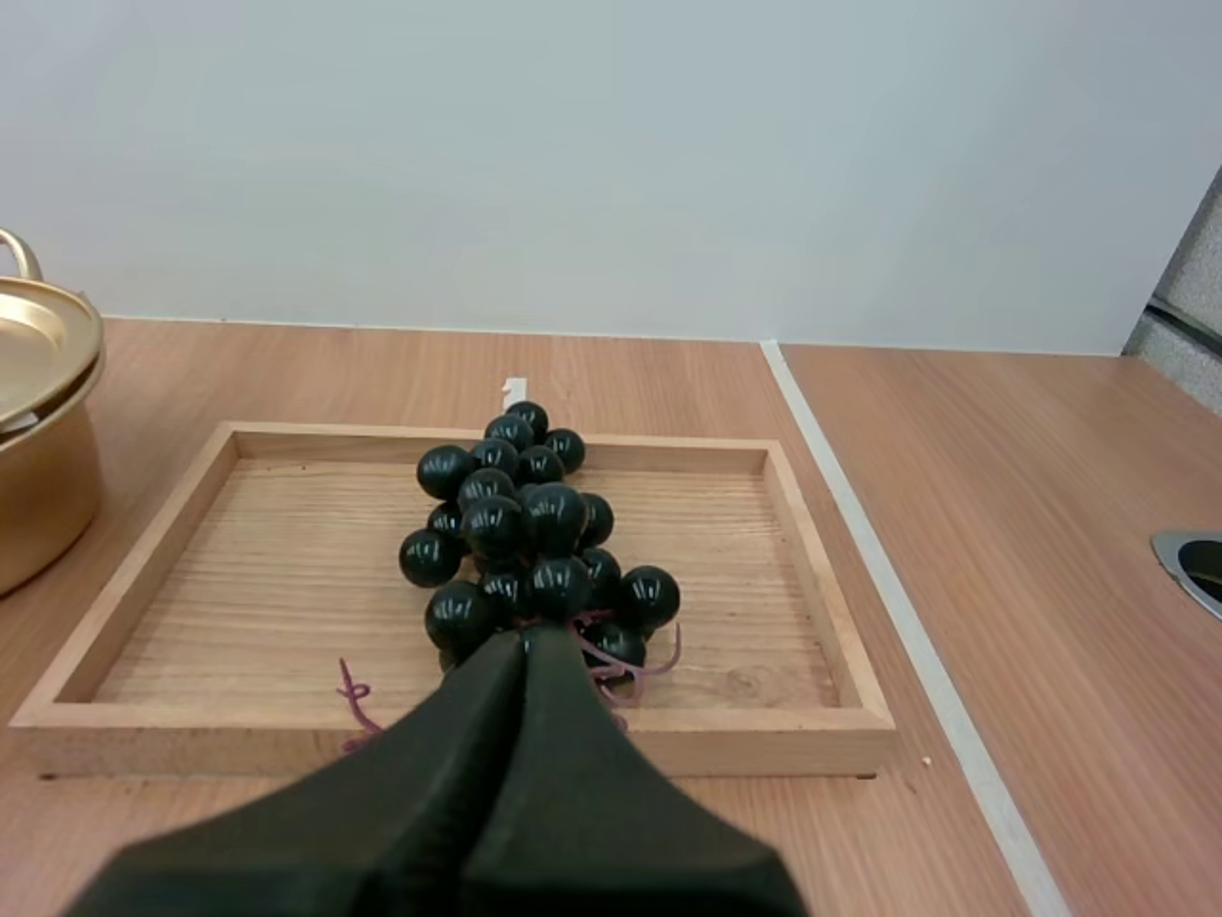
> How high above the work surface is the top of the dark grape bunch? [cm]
7.0 cm
